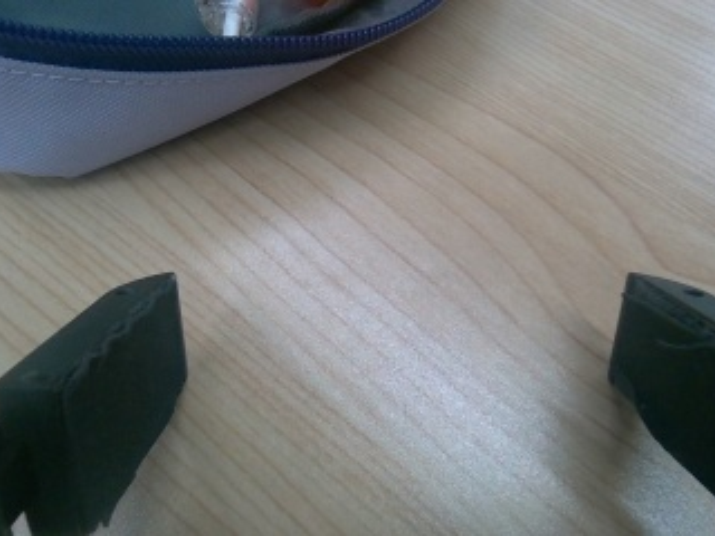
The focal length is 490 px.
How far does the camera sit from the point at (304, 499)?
3.5 inches
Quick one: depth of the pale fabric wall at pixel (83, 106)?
4.0 inches
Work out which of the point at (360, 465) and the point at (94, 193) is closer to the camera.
the point at (360, 465)
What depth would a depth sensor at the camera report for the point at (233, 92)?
4.3 inches
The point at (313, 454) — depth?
3.6 inches
